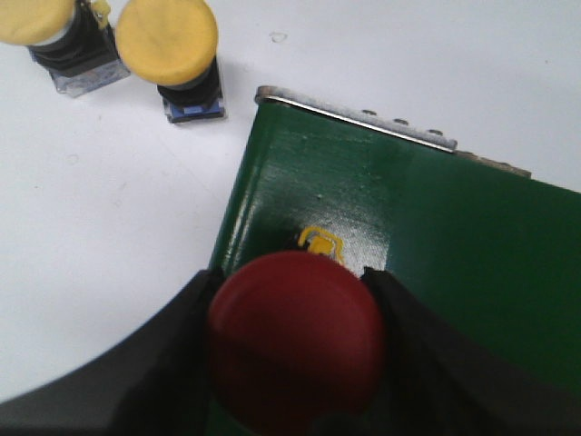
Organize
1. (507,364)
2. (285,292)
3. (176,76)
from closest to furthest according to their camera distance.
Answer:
(507,364), (285,292), (176,76)

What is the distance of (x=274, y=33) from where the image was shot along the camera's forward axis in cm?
25.0

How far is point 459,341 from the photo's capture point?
0.279 ft

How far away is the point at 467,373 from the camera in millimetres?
73

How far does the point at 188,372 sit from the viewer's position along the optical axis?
9.1 cm

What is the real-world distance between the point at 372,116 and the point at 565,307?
0.347 ft

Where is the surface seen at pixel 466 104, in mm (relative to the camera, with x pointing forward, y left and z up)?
(252, -99, 52)

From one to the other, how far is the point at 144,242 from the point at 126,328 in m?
0.04

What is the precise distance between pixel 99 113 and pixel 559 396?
0.24 metres

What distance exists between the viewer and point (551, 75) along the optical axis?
257 millimetres

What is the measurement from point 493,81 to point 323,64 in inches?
3.82

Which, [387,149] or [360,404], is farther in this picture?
[387,149]

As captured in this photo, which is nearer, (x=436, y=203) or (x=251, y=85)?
(x=436, y=203)

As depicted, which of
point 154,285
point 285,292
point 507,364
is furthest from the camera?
point 154,285

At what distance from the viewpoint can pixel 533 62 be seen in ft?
0.84

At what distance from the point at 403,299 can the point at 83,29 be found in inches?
6.96

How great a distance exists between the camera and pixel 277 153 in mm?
173

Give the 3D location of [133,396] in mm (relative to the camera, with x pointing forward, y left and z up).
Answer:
(64, 22, -28)

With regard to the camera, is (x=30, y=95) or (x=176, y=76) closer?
(x=176, y=76)

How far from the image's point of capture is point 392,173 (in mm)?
175

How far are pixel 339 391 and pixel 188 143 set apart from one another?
0.580 ft

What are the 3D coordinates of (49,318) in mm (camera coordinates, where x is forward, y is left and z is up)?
(231, 125, -62)

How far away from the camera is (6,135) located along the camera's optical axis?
23.7cm
